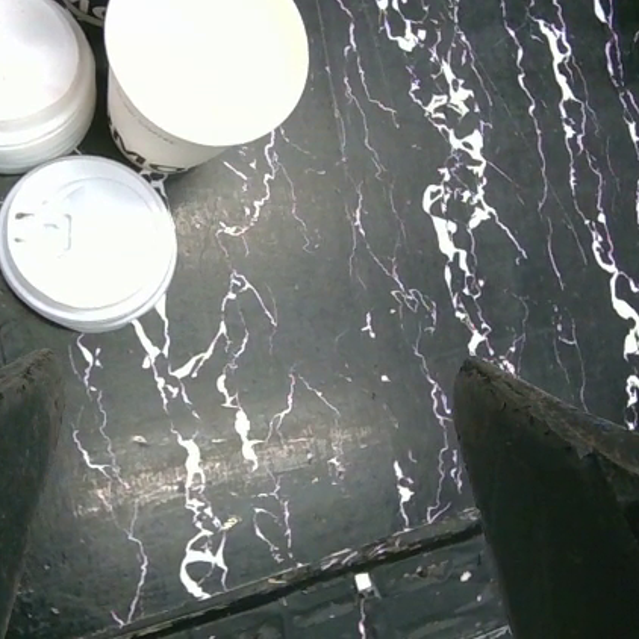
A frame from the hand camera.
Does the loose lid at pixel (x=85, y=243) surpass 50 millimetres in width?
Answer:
yes
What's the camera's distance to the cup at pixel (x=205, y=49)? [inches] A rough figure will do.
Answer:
Looks like 11 inches.
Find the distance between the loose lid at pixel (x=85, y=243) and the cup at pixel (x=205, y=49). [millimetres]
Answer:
Roughly 119 millimetres.
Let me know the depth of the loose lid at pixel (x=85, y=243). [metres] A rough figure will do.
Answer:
The loose lid at pixel (x=85, y=243) sits about 0.33 metres away.
